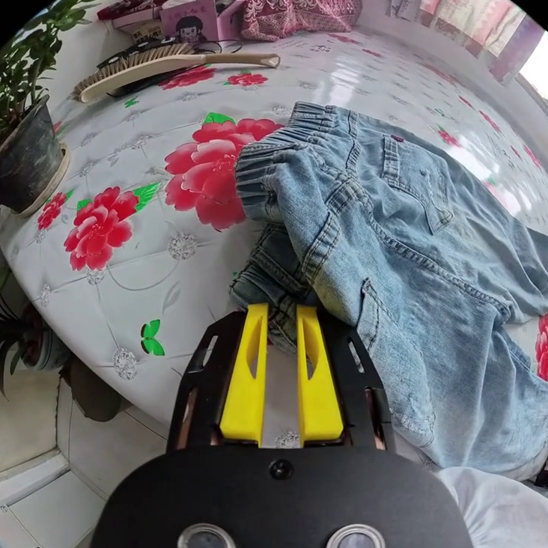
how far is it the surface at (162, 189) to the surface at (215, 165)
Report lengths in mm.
Approx. 72 mm.

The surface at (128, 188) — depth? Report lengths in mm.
Approx. 242 mm.

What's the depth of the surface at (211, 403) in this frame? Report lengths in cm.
Approx. 6.3 cm.

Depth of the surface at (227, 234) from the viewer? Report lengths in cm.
Approx. 22.0 cm.

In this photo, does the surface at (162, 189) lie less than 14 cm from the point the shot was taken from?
No.

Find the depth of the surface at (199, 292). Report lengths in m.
Approx. 0.199 m.

